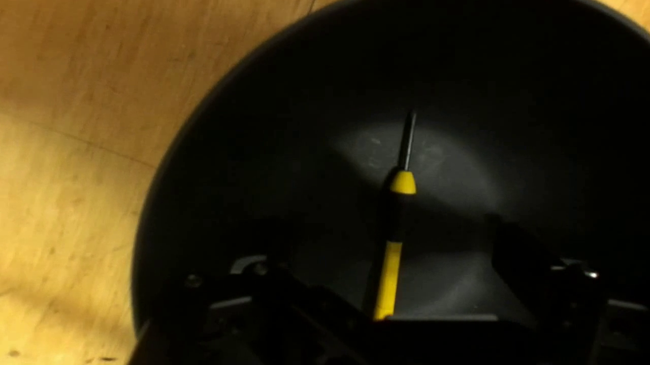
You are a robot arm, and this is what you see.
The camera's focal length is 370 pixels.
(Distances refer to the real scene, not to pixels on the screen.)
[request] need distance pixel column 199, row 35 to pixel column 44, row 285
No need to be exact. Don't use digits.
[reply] twelve centimetres
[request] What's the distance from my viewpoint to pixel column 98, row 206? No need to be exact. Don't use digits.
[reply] fifteen centimetres
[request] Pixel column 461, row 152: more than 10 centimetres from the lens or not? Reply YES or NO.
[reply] YES
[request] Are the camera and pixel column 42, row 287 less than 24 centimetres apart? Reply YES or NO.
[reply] YES
